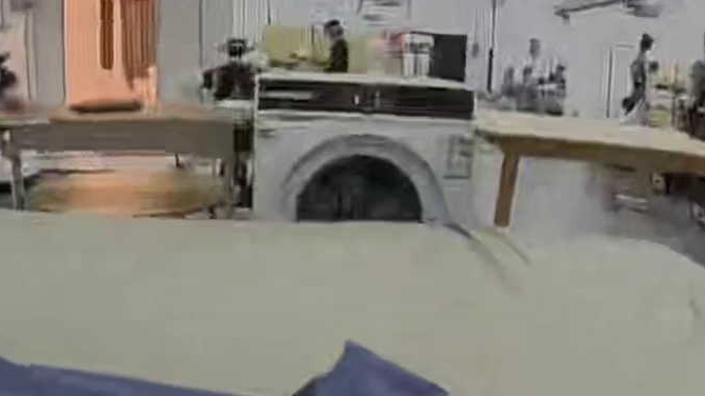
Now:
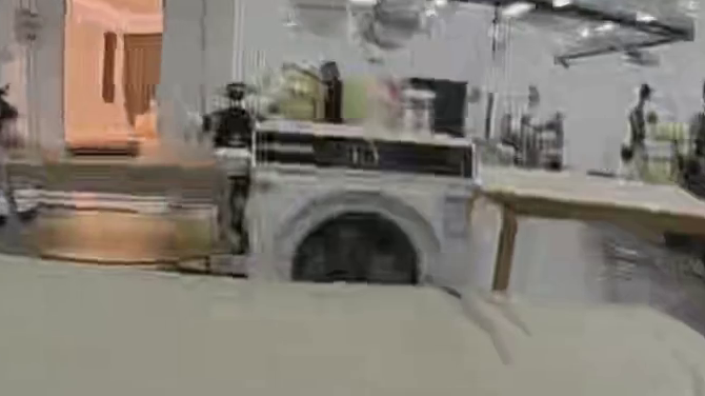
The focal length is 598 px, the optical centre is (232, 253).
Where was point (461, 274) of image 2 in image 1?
[464, 211]
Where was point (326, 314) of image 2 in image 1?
[330, 252]
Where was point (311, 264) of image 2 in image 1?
[315, 208]
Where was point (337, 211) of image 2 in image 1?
[339, 155]
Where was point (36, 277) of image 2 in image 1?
[42, 230]
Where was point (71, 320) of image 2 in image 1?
[80, 264]
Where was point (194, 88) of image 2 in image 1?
[193, 47]
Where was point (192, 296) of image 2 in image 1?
[196, 241]
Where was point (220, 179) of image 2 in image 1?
[223, 131]
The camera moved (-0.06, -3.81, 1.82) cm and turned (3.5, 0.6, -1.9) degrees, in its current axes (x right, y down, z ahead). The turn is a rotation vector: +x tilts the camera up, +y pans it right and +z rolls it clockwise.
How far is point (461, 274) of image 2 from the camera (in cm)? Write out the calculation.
Match in image 1: (464, 211)
Lens distortion: too large to triangulate
Depth ≈ 152.6 cm
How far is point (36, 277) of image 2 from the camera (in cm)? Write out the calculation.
Match in image 1: (42, 230)
Lens distortion: too large to triangulate
Depth ≈ 110.7 cm
